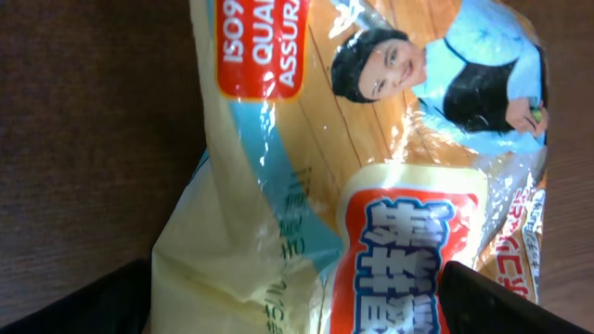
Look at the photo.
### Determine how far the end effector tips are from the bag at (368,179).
1.7 in

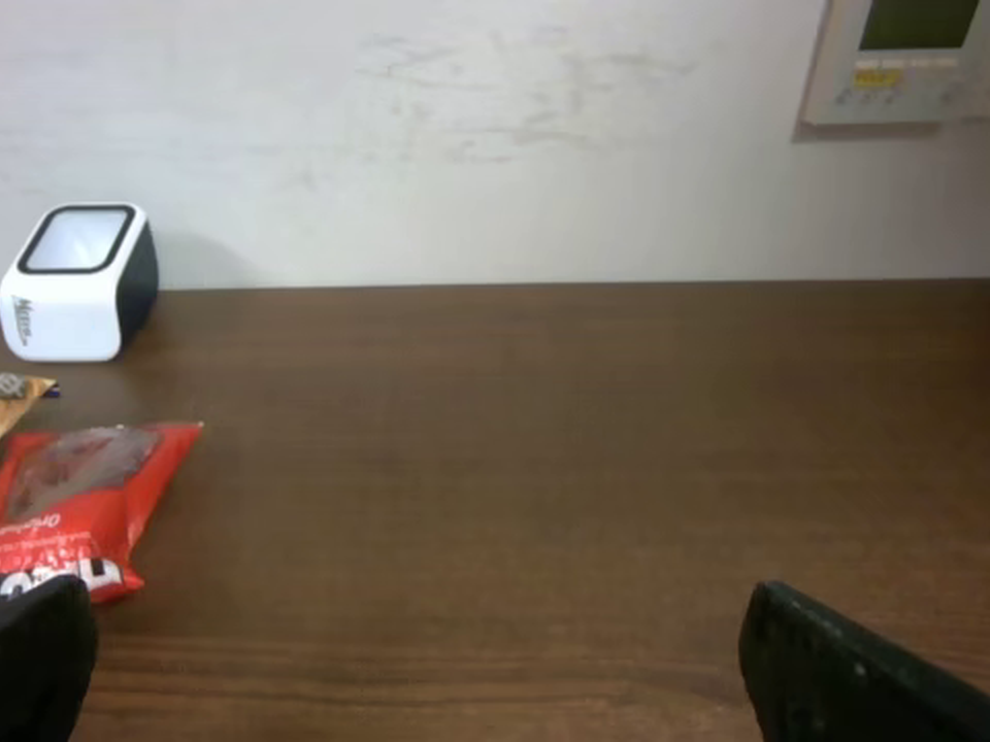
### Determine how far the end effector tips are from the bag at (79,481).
11.7 in

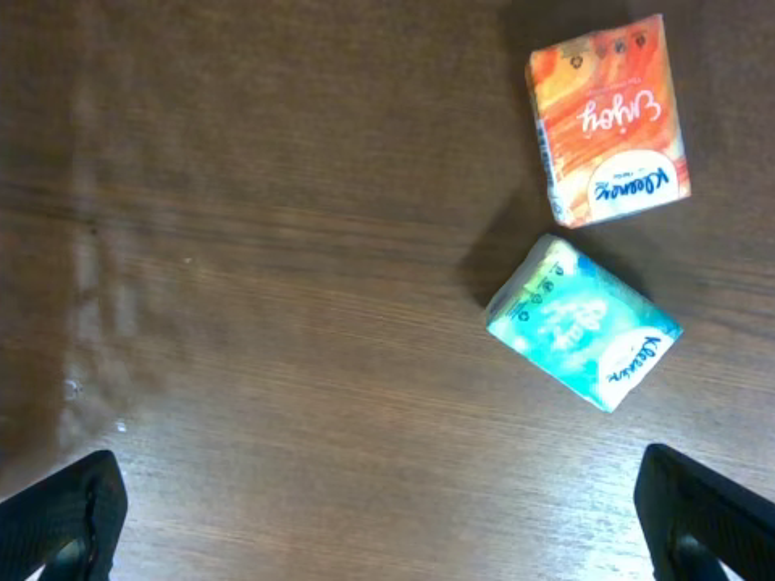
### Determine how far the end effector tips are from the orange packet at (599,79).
7.4 in

